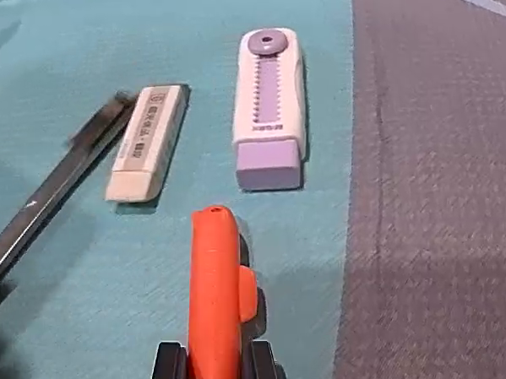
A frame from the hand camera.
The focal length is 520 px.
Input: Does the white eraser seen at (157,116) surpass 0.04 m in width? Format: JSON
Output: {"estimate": false}
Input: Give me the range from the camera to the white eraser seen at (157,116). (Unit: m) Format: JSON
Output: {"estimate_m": 0.188}
